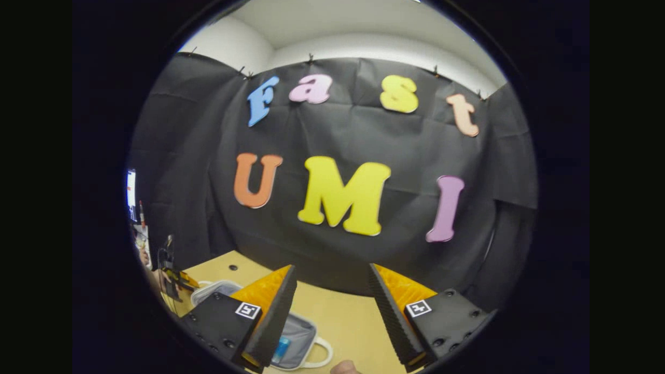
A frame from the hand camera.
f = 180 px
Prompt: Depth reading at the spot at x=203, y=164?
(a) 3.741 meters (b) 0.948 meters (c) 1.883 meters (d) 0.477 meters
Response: b

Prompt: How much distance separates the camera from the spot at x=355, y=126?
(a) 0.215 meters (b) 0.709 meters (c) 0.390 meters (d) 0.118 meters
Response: b

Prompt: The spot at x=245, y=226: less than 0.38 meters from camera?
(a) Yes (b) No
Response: b

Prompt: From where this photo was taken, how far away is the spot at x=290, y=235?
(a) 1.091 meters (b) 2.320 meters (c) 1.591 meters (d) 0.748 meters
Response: d

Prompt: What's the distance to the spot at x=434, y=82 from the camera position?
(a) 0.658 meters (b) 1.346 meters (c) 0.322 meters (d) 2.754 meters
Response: a

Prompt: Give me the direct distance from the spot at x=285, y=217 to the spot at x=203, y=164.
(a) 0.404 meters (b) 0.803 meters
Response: b

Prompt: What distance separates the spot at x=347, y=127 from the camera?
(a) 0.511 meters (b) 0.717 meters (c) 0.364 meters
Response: b

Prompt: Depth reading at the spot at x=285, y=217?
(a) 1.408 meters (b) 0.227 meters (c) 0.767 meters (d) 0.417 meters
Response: c

